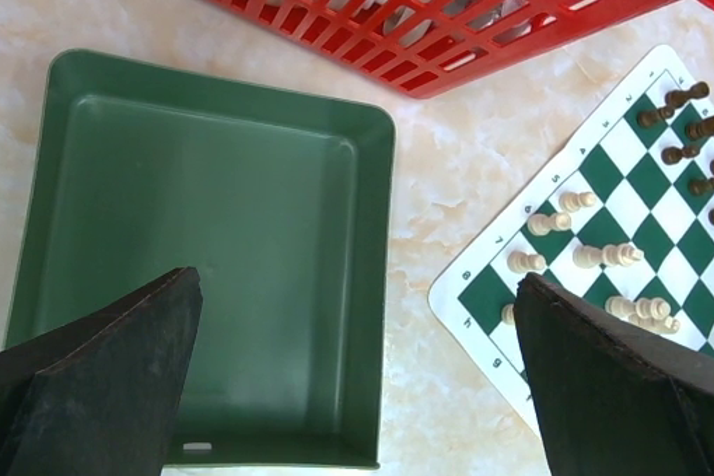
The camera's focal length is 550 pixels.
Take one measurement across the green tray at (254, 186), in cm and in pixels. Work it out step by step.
True span ~ 20.2 cm
Edges: (181, 464), (243, 84)
Span in the image = sqrt((243 - 181)**2 + (464 - 84)**2) = 385 px
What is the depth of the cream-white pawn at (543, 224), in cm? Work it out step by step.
True span ~ 3.2 cm
Edges: (528, 224), (570, 224)
Span in the image = 570 - 528 = 42 px
Distance from the camera = focal length * true span / span in the image = 550 * 3.2 / 42 = 41.9 cm
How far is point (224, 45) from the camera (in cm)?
35.1
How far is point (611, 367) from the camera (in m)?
0.09
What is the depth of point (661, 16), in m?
0.49
